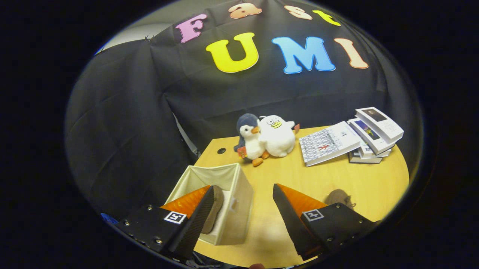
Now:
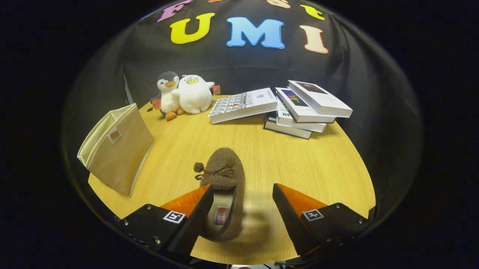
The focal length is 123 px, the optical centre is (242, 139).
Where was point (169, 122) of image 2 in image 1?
[258, 168]
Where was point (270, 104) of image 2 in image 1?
[357, 143]
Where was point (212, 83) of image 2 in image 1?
[293, 123]
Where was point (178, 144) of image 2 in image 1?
hidden
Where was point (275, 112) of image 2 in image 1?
[359, 148]
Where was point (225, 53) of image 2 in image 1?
[284, 82]
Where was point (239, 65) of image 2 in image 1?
[302, 94]
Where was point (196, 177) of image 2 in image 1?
hidden
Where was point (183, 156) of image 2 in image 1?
hidden
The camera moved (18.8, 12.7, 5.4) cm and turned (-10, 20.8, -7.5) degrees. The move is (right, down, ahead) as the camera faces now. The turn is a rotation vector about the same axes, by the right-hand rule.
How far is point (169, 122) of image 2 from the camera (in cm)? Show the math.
Match in image 1: (258, 168)
Lens distortion: too large to triangulate
Depth ≈ 46.5 cm
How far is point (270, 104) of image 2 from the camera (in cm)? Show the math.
Match in image 1: (357, 143)
Lens distortion: too large to triangulate
Depth ≈ 37.6 cm
